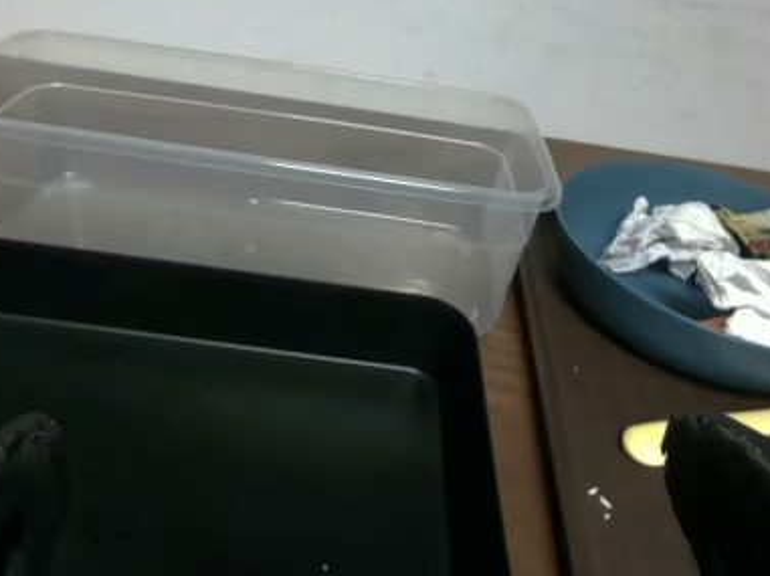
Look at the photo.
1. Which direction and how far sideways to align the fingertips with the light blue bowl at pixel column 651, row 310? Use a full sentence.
Lining my fingers up with the light blue bowl at pixel column 651, row 310 takes a sideways move of 147 millimeters right.
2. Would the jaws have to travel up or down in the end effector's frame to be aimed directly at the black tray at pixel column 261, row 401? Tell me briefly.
You'd move down.
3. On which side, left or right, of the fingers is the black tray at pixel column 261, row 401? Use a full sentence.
To bring the tool in line with the black tray at pixel column 261, row 401, nudge it left.
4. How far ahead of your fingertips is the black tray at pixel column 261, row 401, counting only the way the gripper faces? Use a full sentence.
In the gripper's forward direction, the gap from the tips to the black tray at pixel column 261, row 401 measures 165 millimeters.
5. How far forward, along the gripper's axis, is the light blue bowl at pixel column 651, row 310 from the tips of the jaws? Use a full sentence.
To be level with the light blue bowl at pixel column 651, row 310, the gripper must still advance 207 millimeters.
